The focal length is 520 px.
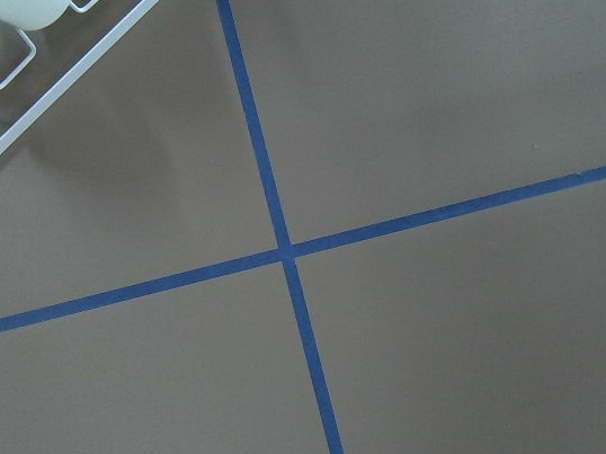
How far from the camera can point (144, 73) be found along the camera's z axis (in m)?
0.398

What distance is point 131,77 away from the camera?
1.305ft

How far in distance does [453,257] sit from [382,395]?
0.114 meters

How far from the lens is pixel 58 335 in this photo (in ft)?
1.231

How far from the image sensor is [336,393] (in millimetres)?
377

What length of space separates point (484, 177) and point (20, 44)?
36.2 cm

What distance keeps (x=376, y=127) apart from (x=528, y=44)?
136 millimetres

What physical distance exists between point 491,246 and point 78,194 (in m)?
0.309

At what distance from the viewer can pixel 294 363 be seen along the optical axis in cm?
37.8

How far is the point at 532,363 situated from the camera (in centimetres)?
38.3

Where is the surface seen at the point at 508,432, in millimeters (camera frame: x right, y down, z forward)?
(149, 149, 377)

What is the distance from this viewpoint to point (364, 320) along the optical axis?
38.3cm

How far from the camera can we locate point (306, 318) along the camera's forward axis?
0.382 meters

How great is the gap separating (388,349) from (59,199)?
10.48 inches

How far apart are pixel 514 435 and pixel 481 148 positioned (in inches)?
8.38

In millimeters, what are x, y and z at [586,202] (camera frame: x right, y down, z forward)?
(213, -19, 398)

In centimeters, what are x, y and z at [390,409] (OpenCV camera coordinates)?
(6.3, 13.2, 37.7)

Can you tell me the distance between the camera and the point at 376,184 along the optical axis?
1.294 ft

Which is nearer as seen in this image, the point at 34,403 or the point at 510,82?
the point at 34,403

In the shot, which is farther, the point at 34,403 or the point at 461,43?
the point at 461,43
